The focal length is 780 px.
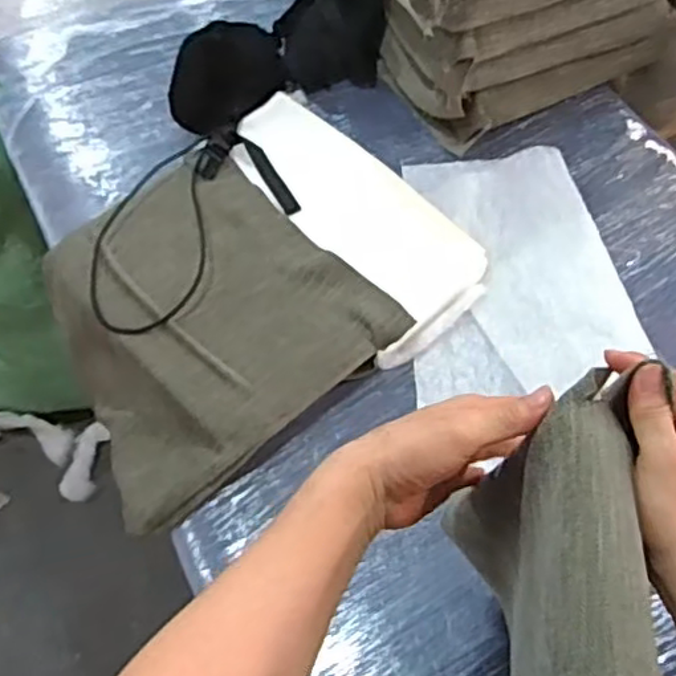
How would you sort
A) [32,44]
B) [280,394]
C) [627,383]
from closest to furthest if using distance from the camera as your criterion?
[627,383] < [280,394] < [32,44]

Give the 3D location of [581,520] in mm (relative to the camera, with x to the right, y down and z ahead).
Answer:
(133, 100, 403)

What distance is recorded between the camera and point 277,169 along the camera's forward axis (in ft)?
3.756

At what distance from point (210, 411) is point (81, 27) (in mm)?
956

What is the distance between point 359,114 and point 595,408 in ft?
3.152

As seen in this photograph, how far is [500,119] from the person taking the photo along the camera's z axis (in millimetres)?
1220

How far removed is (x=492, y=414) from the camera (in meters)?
0.465

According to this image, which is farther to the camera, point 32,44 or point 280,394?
point 32,44

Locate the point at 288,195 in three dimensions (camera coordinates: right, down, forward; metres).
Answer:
(-0.060, -0.190, 1.103)

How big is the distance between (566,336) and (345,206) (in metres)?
0.351

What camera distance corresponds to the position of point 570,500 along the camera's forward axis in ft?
1.366

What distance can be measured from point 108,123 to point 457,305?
2.327ft

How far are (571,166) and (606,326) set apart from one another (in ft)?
1.191

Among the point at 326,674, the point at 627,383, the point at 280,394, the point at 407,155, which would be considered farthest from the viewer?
the point at 407,155

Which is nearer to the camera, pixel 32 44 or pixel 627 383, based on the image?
pixel 627 383

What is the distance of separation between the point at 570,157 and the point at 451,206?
0.771ft

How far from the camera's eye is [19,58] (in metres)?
1.535

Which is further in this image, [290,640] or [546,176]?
[546,176]

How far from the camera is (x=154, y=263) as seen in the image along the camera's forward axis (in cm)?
106.7

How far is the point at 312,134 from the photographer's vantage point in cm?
117.6

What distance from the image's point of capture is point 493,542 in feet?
1.949

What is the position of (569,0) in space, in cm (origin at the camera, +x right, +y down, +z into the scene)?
(33.6, -48.1, 112.1)

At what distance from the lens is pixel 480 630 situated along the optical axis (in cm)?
78.2
